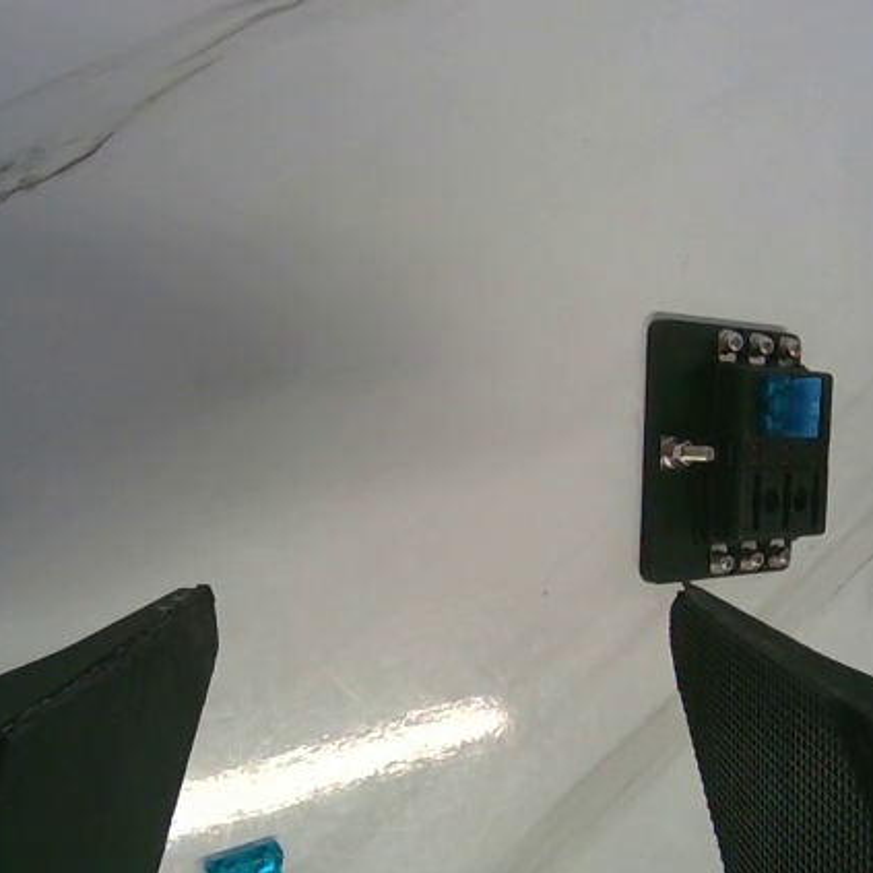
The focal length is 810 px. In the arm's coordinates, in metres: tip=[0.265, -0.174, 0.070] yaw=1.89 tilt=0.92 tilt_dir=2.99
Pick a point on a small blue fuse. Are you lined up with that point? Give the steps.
Small blue fuse: pixel (246, 871)
Spot straight below the gripper: (287, 551)
Offset right in the picture: about -0.014 m
Offset up in the picture: about -0.080 m
Picture right, in the arm's axes = (cos(yaw), sin(yaw)) = (cos(1.89), sin(1.89)) = (-0.314, 0.949)
Picture up, in the arm's axes = (-sin(yaw), cos(yaw)) = (-0.949, -0.314)
Move = offset right * picture right + offset up * picture up = -0.014 * (-0.314, 0.949) + (-0.080) * (-0.949, -0.314) = (0.080, 0.012) m
Target = tip + move = (0.265, -0.174) + (0.080, 0.012) = (0.345, -0.162) m
Length of the move = sqrt(0.080^2 + 0.012^2) = 0.081 m
Lined up (within 0.02 m)? 0.081 >= 0.02, so no
